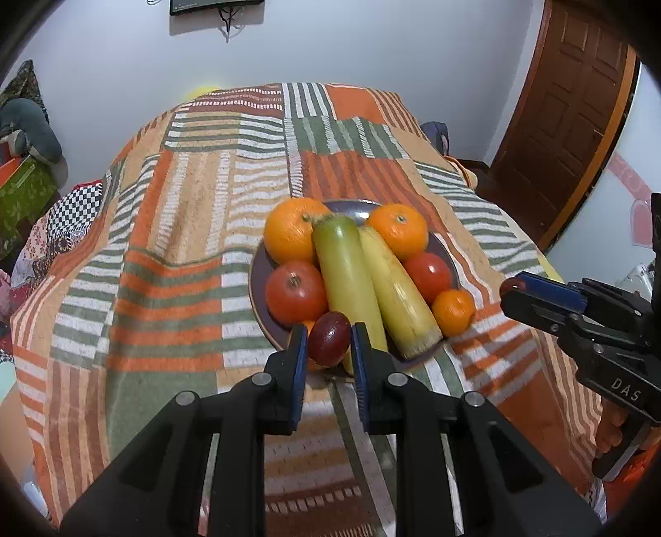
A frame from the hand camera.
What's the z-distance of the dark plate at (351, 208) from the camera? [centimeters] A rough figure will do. 27 centimeters
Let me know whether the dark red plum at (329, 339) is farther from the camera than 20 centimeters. no
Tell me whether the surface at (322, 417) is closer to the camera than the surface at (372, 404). no
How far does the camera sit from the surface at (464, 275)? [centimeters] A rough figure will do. 25 centimeters
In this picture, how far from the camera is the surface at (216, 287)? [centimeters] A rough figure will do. 21 centimeters
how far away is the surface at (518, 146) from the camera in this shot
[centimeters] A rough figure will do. 142 centimeters
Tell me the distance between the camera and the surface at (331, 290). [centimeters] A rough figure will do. 17 centimeters
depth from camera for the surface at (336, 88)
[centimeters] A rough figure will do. 51 centimeters
